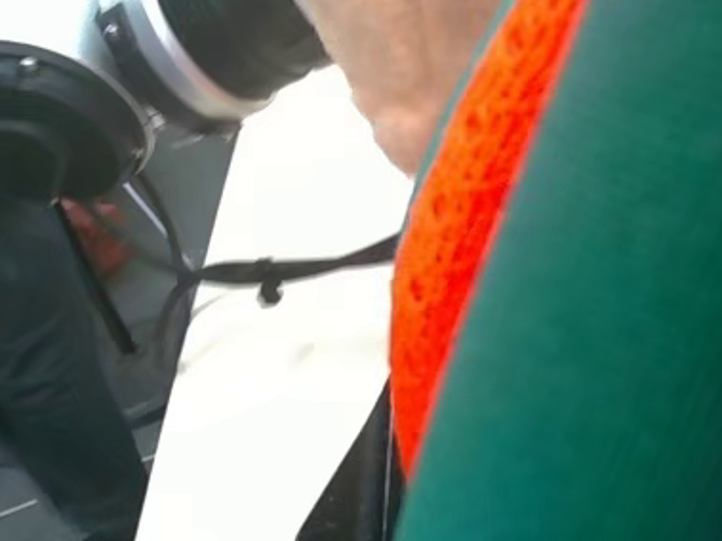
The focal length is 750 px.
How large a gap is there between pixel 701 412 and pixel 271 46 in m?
0.19

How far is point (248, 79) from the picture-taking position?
224 mm

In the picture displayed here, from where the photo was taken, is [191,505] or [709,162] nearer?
[709,162]

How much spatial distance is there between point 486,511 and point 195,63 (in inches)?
7.53

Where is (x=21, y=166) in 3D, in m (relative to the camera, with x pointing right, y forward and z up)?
(-0.101, 0.238, 0.031)

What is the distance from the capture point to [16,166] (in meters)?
0.24

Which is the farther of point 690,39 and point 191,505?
point 191,505

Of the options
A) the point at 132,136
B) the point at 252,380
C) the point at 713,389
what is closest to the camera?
the point at 713,389

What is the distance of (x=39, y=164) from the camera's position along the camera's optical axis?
23.6cm

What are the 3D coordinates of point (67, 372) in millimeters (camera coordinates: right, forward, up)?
(-345, 911, -122)

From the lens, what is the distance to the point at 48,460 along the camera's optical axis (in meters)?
0.93

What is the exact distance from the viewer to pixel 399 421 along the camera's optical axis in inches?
2.65

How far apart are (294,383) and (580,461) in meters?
0.29

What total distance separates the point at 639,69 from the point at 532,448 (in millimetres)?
28

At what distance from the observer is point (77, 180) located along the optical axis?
242 millimetres

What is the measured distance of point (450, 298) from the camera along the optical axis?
63 mm

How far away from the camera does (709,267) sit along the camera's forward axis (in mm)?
47

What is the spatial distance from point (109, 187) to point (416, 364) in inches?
7.95

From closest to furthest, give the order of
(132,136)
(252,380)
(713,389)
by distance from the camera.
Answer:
(713,389)
(132,136)
(252,380)

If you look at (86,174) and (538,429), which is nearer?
(538,429)

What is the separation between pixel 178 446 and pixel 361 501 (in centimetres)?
27.6

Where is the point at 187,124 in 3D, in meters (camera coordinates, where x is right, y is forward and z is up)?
(-0.052, 0.237, 0.043)

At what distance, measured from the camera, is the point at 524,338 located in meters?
0.05
